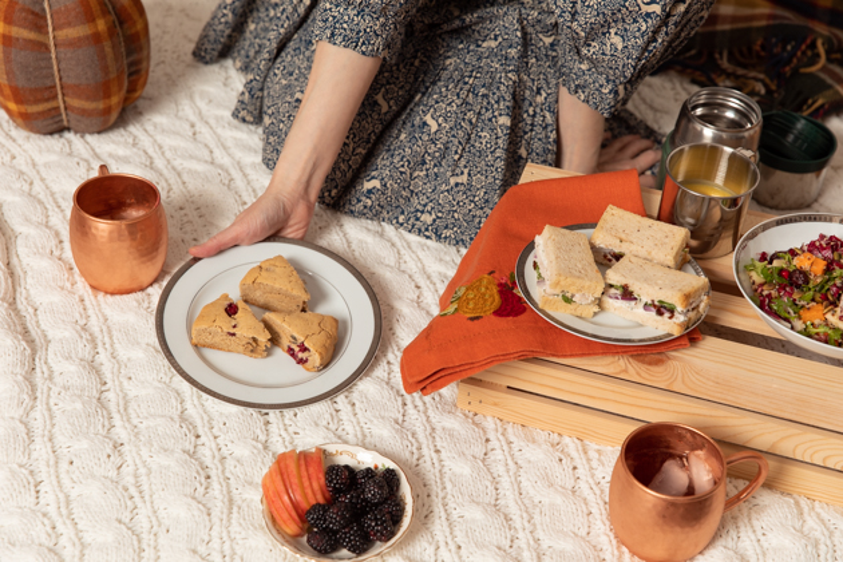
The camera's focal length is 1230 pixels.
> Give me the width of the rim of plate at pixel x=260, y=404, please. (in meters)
0.221 m
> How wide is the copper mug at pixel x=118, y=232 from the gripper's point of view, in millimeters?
99 mm
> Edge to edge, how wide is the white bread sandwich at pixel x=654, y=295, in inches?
2.2 in
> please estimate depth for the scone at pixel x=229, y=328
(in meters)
1.190 m
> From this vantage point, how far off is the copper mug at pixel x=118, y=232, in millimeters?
1213 mm
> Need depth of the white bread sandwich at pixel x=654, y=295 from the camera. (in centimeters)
110.5 cm
